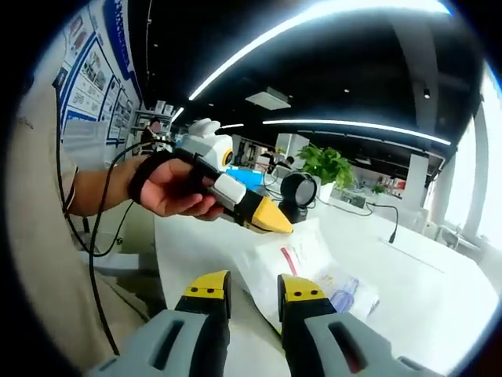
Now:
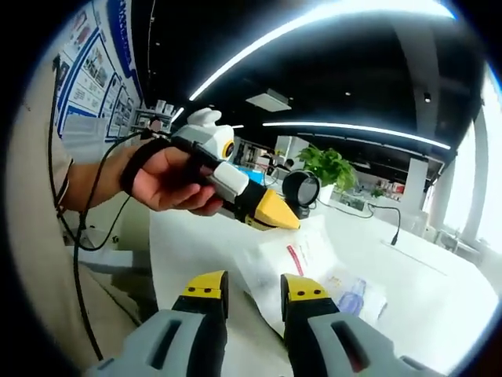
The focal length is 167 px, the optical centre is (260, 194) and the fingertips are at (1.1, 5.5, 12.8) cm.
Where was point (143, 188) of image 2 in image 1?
[150, 197]
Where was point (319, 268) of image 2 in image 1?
[313, 267]
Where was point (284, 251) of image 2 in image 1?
[278, 253]
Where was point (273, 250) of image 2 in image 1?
[268, 252]
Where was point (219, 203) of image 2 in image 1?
[220, 210]
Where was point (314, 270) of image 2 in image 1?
[307, 269]
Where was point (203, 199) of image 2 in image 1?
[205, 207]
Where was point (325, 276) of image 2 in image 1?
[319, 274]
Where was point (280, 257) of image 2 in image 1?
[275, 258]
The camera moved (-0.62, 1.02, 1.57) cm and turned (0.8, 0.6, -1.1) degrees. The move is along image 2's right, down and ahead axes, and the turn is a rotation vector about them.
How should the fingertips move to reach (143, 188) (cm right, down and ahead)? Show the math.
In image 1: (150, 197)
Lens distortion: too large to triangulate
Estimated depth ≈ 15.3 cm
Right of the camera ≈ -13.1 cm
Down from the camera ≈ -0.6 cm
From the fingertips = (right, down, depth) - fingertips = (-13.1, -0.6, 15.3) - (1.1, 5.5, 12.8) = (-14.2, -6.1, 2.5) cm
Between the fingers? no
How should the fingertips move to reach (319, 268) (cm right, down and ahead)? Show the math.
In image 1: (313, 267)
Lens distortion: too large to triangulate
Estimated depth ≈ 17.7 cm
Right of the camera ≈ 7.1 cm
Down from the camera ≈ 8.9 cm
From the fingertips = (right, down, depth) - fingertips = (7.1, 8.9, 17.7) - (1.1, 5.5, 12.8) = (6.0, 3.4, 4.9) cm
Between the fingers? no
